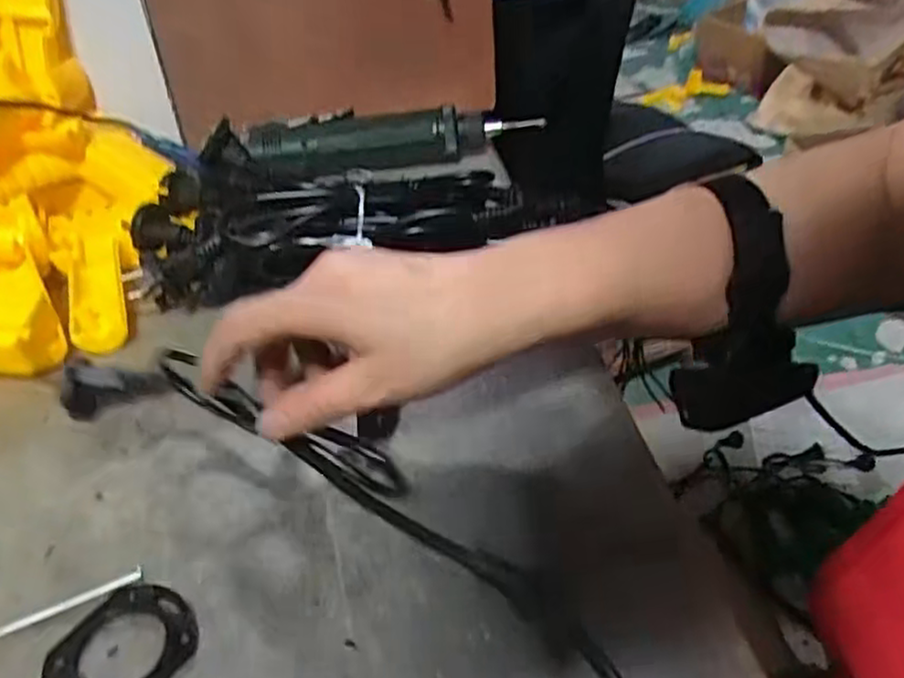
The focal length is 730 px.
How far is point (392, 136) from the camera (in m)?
0.57
